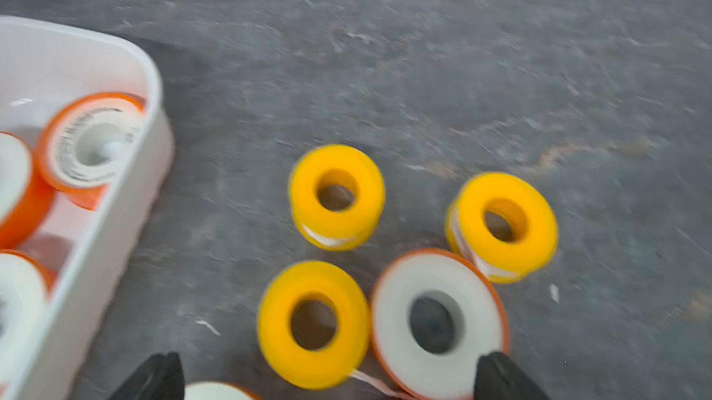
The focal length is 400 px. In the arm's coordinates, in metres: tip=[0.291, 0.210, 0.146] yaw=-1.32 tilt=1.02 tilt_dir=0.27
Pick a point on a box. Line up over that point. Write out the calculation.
Box: at (137, 159)
Going straight down, the gripper lands at: (337, 395)
Gap right in the image ≈ -0.106 m
Gap up in the image ≈ 0.099 m
Image right, in the arm's axes = (cos(yaw), sin(yaw)) = (cos(-1.32), sin(-1.32)) = (0.248, -0.969)
Image up, in the arm's axes = (-sin(yaw), cos(yaw)) = (0.969, 0.248)
Move = gap right × image right + gap up × image up = -0.106 × (0.248, -0.969) + 0.099 × (0.969, 0.248) = (0.070, 0.127) m
New position = tip + move = (0.291, 0.210) + (0.070, 0.127) = (0.361, 0.337) m
Length of the move = √(0.070² + 0.127²) = 0.145 m
Lined up to begin with (within 0.02 m)? 0.145 ≥ 0.02, so no
